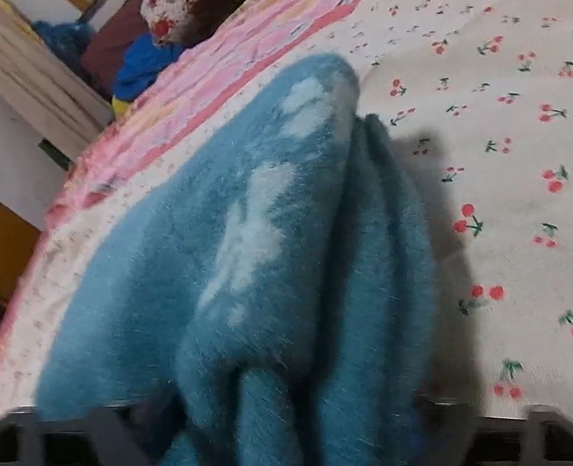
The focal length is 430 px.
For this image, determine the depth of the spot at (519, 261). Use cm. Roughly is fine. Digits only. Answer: 15
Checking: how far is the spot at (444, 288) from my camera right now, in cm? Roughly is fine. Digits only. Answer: 16
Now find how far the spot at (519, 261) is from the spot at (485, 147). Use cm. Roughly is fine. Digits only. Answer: 7
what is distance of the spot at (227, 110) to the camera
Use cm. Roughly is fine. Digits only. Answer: 50
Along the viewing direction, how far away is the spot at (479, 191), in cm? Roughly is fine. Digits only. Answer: 18
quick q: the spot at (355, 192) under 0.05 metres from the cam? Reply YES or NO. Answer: NO.
